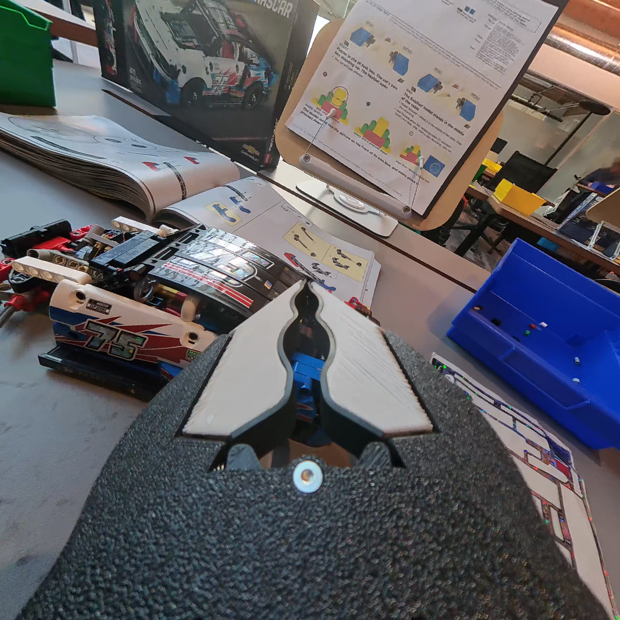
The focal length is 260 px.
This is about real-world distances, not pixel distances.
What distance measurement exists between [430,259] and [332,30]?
16.63 inches

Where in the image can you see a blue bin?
(543, 352)

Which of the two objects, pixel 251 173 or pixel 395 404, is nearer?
pixel 395 404

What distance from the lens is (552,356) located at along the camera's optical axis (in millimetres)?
408

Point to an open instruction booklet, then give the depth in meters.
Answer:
(100, 157), 0.281 meters

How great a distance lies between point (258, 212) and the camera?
0.354 meters

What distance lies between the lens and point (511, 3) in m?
0.443

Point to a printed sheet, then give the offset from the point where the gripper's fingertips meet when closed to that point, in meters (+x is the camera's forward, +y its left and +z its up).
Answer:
[402,84], offset (0.276, -0.153, 0.358)

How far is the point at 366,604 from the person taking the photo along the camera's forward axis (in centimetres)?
3.7

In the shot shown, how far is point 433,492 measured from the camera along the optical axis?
49mm

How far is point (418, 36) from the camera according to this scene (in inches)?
16.71

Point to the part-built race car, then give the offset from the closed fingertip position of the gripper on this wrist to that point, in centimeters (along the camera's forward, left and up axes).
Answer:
[140,295], offset (0.8, 10.4, -0.5)

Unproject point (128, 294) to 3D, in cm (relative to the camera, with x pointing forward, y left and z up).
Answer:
(16.1, 11.2, 1.0)

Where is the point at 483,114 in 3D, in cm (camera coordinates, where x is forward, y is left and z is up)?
(42.6, -28.4, 32.0)

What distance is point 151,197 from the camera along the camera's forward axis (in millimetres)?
274

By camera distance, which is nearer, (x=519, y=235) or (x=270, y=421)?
(x=270, y=421)

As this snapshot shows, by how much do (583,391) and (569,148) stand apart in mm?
7331

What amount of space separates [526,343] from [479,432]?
461 millimetres

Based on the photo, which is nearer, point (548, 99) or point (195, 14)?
point (195, 14)

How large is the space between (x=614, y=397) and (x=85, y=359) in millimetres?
537

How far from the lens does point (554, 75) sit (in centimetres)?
450.7

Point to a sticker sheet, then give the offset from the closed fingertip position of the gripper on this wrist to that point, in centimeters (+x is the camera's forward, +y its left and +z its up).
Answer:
(543, 486), offset (6.9, -20.0, -16.5)
